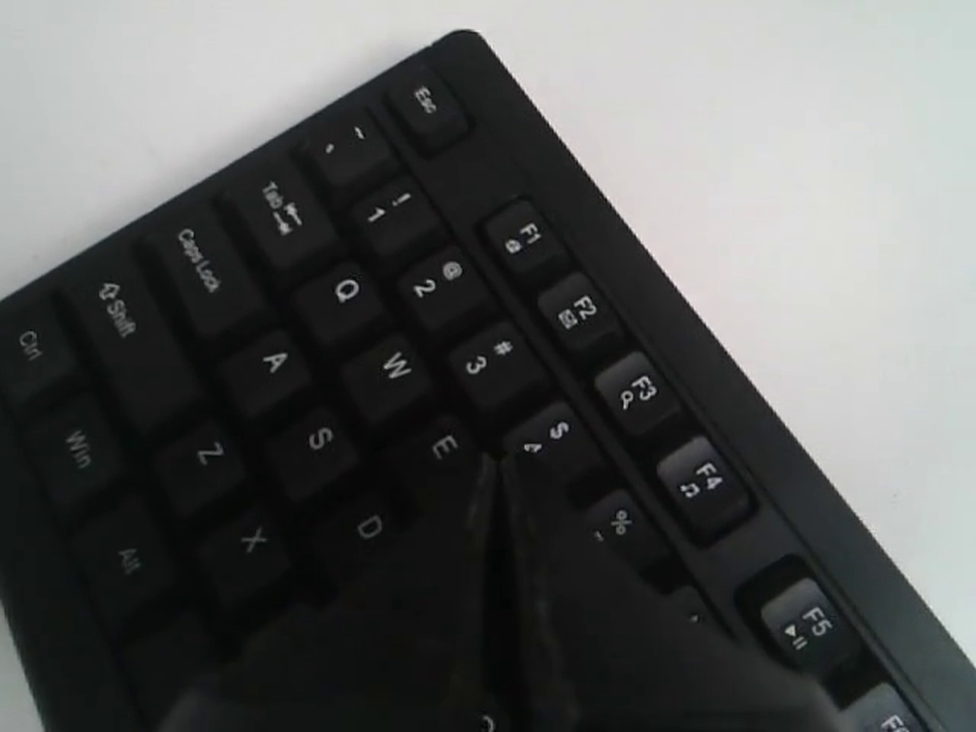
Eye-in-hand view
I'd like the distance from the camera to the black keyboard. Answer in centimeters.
14.6
